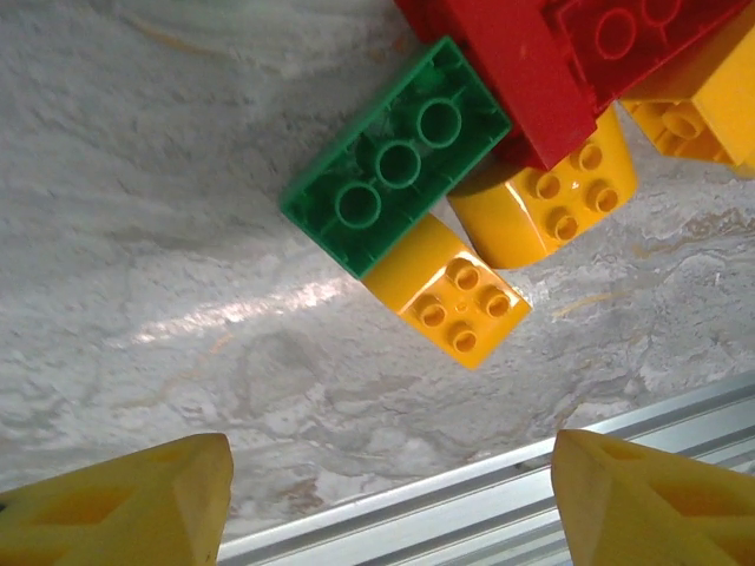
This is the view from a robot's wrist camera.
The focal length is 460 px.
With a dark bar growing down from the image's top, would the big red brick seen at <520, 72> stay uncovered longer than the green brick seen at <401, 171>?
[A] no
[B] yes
[A] no

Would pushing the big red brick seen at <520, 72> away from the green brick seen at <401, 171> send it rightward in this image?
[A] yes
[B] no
[A] yes

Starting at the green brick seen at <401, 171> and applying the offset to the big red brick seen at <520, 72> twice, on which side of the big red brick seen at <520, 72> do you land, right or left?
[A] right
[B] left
[A] right

